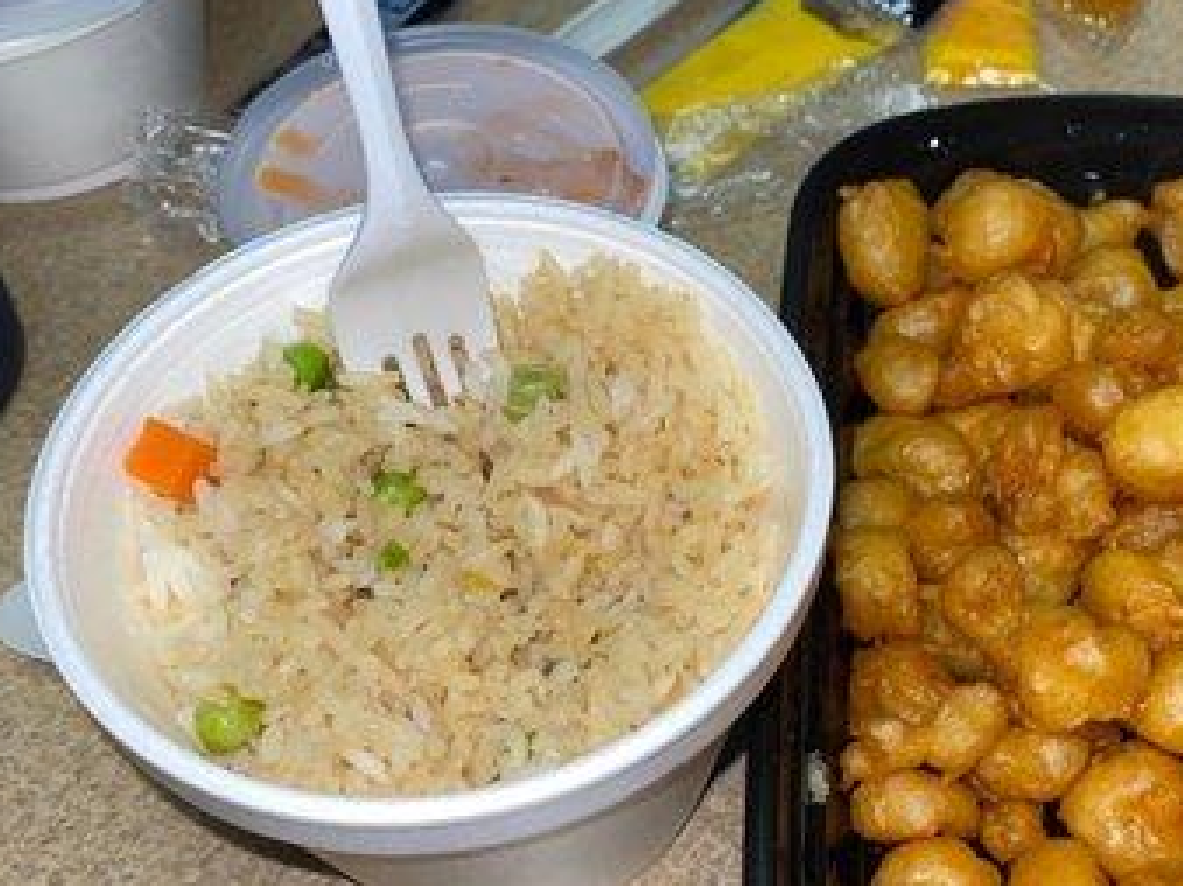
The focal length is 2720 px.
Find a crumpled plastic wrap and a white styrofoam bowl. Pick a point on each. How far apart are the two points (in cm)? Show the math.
Crumpled plastic wrap: pixel (176, 173), depth ≈ 56.0 cm
White styrofoam bowl: pixel (474, 824), depth ≈ 40.5 cm
Difference across the image ≈ 14.4 cm
Depth difference = 56.0 - 40.5 = 15.5 cm
Total distance = √(difference across the image² + depth difference²) = √(14.4² + 15.5²) = 21.2 cm
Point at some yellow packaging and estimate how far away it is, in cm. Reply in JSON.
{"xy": [750, 78], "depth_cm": 58.2}
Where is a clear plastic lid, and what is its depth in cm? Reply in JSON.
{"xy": [449, 131], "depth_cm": 54.3}
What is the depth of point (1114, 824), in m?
0.457
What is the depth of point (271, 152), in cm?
54.0
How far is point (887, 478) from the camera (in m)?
0.500
